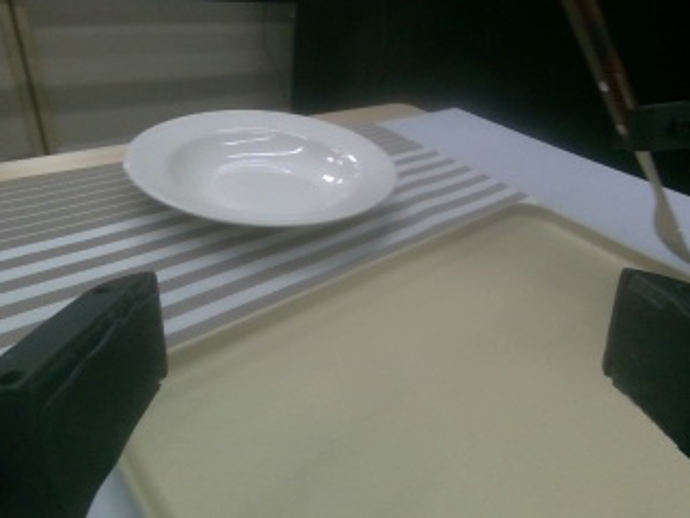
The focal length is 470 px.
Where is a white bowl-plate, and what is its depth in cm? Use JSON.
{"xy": [246, 167], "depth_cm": 42.0}
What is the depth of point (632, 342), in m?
0.083
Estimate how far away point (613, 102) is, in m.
0.252
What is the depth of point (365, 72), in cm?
134.2
